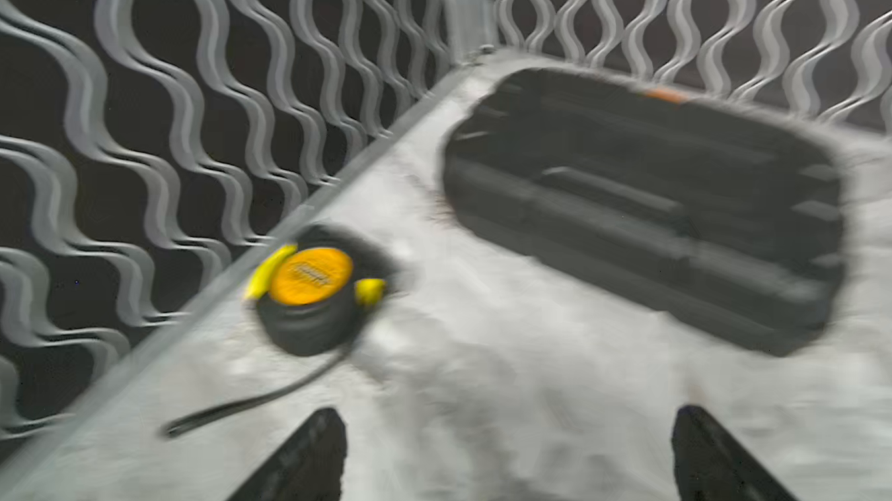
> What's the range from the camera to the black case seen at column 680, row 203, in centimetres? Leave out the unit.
25.7
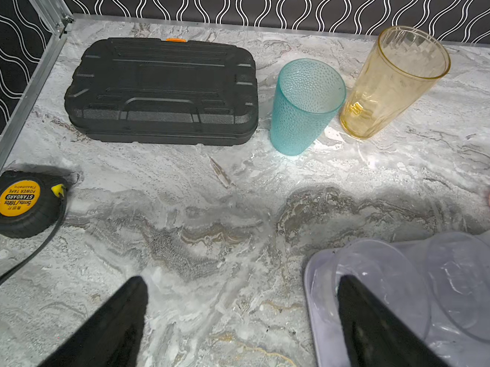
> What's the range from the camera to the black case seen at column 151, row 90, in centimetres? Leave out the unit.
32.4
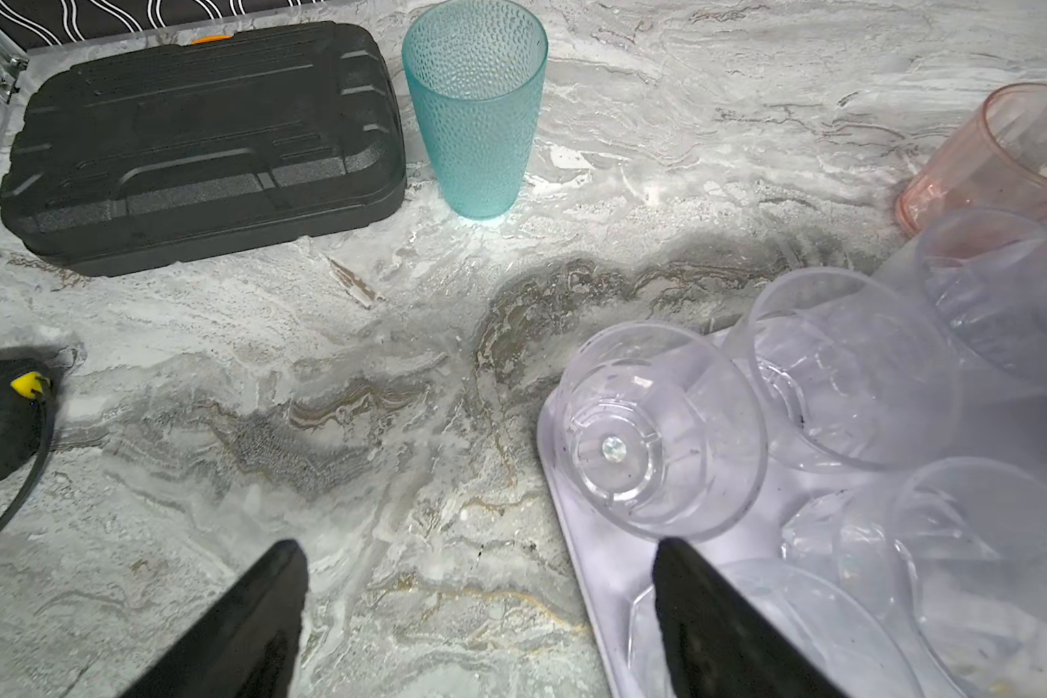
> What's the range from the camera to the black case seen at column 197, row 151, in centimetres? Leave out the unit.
28.8
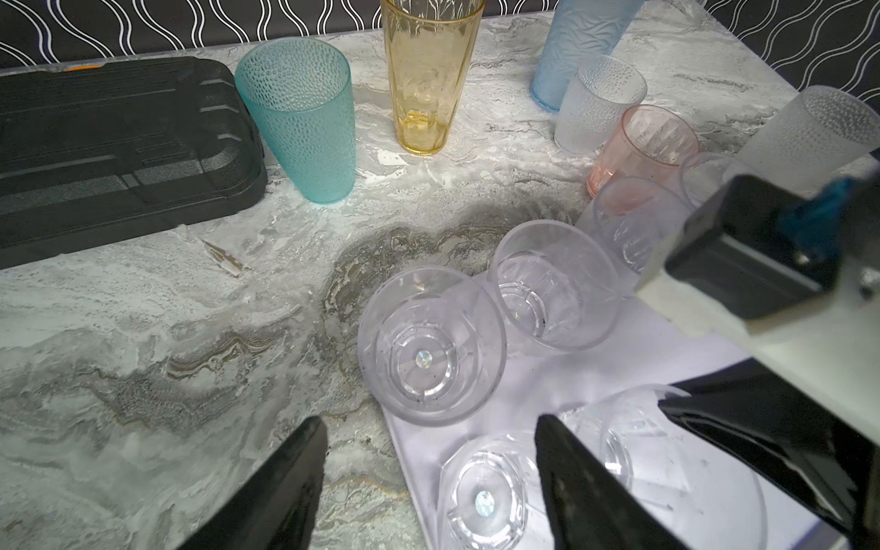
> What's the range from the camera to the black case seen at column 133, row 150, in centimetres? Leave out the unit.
23.6
